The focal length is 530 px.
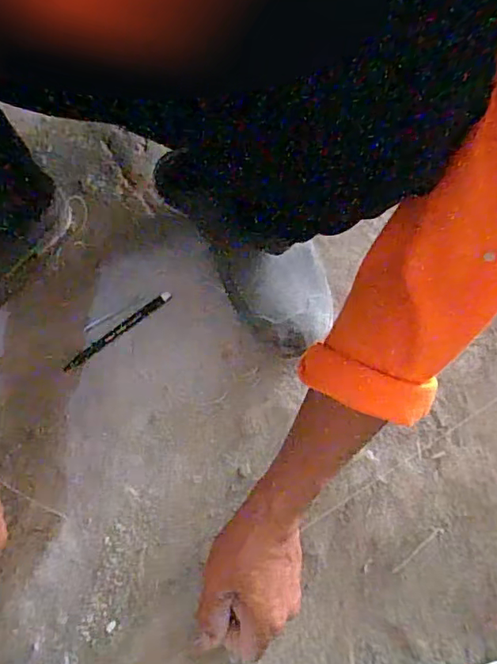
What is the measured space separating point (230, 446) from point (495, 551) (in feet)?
0.858

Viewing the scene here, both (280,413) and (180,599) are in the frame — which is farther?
(280,413)

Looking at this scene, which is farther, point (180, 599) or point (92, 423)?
point (92, 423)

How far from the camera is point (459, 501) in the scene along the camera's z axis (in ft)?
1.657

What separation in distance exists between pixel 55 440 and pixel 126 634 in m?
0.191

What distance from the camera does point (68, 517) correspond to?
1.640 ft

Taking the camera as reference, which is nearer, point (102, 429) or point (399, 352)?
point (399, 352)

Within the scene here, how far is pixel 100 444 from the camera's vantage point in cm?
53.2

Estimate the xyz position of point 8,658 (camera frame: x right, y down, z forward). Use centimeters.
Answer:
(-20.1, 27.3, 44.5)

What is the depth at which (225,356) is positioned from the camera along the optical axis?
574 mm

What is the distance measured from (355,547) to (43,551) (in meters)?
0.286

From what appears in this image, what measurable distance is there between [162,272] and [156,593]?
32.6 centimetres

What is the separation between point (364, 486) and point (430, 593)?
105 millimetres

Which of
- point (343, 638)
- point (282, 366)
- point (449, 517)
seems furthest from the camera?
point (282, 366)

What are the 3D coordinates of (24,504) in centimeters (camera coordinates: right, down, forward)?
(-21.2, 16.3, 50.3)

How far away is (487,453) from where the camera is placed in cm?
52.2

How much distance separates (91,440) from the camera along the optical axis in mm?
534

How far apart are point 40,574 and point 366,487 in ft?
1.011

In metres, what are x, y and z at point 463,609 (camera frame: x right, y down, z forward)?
(0.187, 0.241, 0.462)

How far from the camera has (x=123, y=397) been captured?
553mm

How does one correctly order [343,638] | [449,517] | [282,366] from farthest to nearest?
[282,366] → [449,517] → [343,638]

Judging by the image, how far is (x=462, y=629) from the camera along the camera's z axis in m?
0.455

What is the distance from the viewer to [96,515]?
50.0 centimetres
